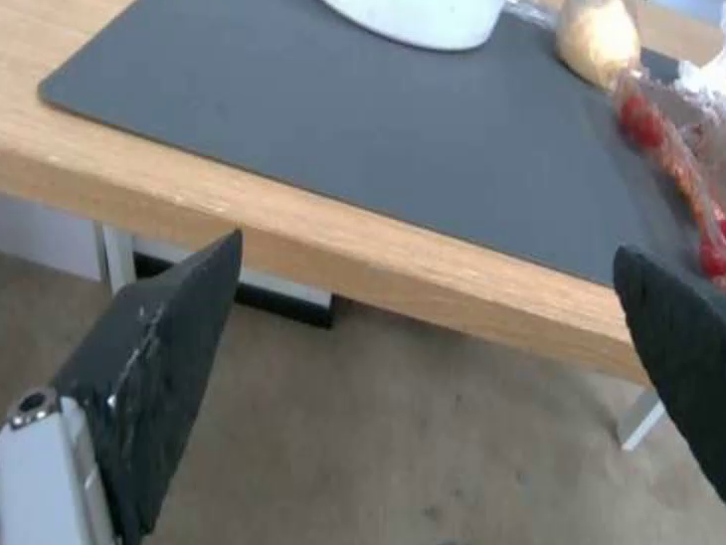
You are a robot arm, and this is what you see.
How far from the camera would you say the spot at [267, 321] is, in cm?
124.2 cm
Depth-wise, which is further back, the spot at [468, 517] or the spot at [92, 417]?
the spot at [468, 517]
Distance from camera to the spot at [76, 541]: does it exceed 9 cm?
no
How much depth separates the spot at [291, 87] from the spot at [665, 113], in cm?
7.7 cm
In this picture, how far from the camera is the spot at [82, 155], in cm?
25.9 cm
How much is the distance from the spot at [665, 113] to the spot at [267, 321], in cm?
99.5 cm
